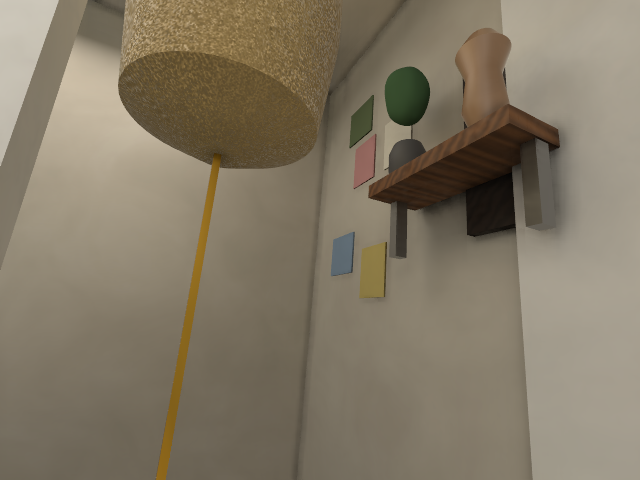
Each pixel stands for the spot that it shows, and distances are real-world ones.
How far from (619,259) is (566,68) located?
40.1 centimetres

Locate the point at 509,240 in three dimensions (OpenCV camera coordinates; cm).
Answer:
(44.2, 0.1, 75.5)

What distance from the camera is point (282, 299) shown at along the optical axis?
163.0 centimetres

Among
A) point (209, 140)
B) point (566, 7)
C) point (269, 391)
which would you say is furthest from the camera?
point (269, 391)

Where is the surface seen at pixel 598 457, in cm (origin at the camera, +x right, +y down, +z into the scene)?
(43.2, 33.8, 50.3)

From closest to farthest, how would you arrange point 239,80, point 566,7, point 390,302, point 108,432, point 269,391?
point 239,80 → point 566,7 → point 390,302 → point 108,432 → point 269,391

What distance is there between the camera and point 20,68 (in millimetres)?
285

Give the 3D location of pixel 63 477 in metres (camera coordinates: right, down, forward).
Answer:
(-0.919, 0.851, 1.160)

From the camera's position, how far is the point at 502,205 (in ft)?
2.484

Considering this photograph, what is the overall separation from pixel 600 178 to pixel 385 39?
1.234 m

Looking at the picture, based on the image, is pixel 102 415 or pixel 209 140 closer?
pixel 209 140

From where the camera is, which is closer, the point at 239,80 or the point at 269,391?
the point at 239,80

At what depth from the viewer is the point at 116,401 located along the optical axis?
4.154 ft

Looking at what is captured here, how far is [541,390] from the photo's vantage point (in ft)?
1.942

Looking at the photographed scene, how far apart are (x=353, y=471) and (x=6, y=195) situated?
125.8cm

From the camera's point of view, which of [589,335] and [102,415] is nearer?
[589,335]

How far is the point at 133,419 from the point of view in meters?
1.279

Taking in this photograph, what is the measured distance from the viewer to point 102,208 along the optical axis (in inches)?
53.80

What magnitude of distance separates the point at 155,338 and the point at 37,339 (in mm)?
393

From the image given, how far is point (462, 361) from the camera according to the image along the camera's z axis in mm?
811

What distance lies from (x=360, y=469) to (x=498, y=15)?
1.462 m

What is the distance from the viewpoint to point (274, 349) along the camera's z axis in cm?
156.7

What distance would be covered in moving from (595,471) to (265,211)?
146.4cm
